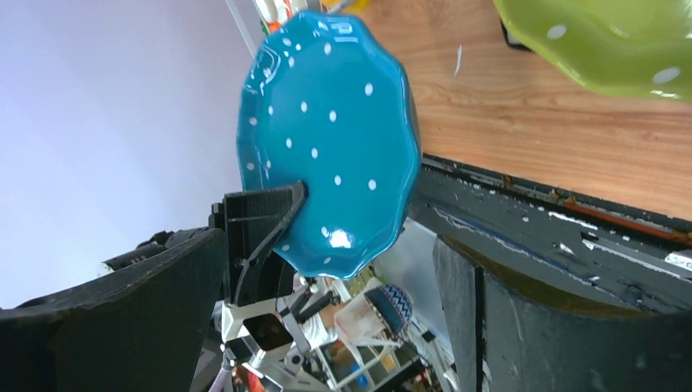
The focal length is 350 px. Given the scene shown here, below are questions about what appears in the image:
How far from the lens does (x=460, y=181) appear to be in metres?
0.41

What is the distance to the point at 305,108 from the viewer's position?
0.28 metres

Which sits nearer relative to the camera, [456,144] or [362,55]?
[362,55]

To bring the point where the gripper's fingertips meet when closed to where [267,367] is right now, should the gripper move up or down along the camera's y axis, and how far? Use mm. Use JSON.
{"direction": "down", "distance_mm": 143}

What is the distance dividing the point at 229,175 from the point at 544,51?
0.79 meters

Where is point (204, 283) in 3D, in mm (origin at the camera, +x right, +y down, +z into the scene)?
(-49, 32, 124)

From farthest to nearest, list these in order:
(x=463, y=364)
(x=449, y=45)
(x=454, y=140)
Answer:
1. (x=454, y=140)
2. (x=449, y=45)
3. (x=463, y=364)

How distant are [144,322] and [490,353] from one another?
0.290 feet

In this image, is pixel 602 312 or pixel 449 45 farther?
pixel 449 45

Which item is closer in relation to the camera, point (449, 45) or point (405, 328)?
point (449, 45)

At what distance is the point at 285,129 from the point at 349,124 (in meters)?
0.08

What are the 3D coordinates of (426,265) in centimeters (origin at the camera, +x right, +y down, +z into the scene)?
(15.7, 13.4, 65.3)

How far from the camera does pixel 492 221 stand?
394 mm

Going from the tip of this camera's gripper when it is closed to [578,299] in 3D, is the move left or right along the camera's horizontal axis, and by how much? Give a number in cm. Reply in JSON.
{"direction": "right", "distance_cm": 5.9}

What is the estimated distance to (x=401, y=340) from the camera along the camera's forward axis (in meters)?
0.90

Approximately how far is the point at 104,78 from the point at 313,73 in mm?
659

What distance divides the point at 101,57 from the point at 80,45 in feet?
0.13

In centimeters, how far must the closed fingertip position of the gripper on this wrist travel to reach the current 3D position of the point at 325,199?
13.0

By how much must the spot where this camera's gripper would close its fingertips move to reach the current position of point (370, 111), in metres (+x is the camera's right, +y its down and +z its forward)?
(0.025, -0.072, 0.081)

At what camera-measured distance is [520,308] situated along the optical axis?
7.5 cm

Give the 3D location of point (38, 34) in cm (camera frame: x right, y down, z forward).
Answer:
(-57.3, -30.1, 65.5)

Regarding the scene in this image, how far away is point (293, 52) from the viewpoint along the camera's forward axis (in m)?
0.28

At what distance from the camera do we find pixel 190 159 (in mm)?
811

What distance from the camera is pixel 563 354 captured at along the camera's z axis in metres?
0.06

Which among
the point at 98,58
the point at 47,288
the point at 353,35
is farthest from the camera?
the point at 47,288

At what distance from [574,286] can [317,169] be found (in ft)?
0.85

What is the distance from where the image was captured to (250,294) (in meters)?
0.31
